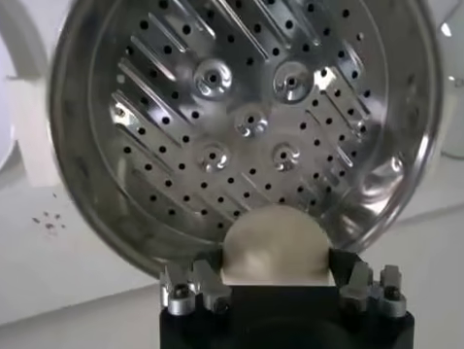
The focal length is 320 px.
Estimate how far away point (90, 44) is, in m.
0.234
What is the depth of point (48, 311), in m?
0.519
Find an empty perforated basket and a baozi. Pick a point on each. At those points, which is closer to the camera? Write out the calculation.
Empty perforated basket: pixel (336, 117), depth ≈ 31.9 cm
Baozi: pixel (274, 245), depth ≈ 23.0 cm
Compare the depths: 23.0 < 31.9
Closer to the camera: baozi
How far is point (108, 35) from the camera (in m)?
0.247
